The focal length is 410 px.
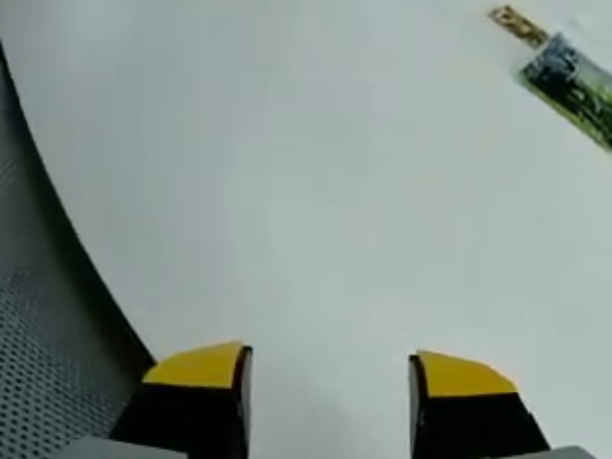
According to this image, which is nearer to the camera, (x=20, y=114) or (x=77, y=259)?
(x=77, y=259)

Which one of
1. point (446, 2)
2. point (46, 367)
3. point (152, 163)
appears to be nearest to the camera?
point (46, 367)

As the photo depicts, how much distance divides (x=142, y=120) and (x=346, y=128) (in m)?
0.115

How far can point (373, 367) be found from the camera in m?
0.161

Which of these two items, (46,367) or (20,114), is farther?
(20,114)

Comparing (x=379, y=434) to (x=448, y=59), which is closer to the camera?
(x=379, y=434)

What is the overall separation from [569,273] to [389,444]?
13.8 cm

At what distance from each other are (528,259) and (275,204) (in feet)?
0.446

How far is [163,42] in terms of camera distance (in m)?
0.247

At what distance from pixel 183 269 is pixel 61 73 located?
16.1 centimetres

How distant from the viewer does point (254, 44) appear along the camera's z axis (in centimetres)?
25.8

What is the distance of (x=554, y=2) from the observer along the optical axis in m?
0.425

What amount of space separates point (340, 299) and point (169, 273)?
73 mm

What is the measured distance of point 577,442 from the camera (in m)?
0.148

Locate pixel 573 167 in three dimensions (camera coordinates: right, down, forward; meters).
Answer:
(0.188, -0.037, 0.246)

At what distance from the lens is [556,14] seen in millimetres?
401

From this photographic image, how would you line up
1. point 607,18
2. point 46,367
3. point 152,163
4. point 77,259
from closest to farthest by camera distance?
point 46,367 < point 77,259 < point 152,163 < point 607,18

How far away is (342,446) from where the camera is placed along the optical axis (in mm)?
143

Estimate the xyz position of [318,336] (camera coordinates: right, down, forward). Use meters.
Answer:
(0.005, 0.044, 0.165)

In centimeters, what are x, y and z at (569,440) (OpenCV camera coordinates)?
(11.9, 10.6, 14.8)

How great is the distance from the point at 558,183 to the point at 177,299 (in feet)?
0.768

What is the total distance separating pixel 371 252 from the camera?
189mm

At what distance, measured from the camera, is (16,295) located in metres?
0.148
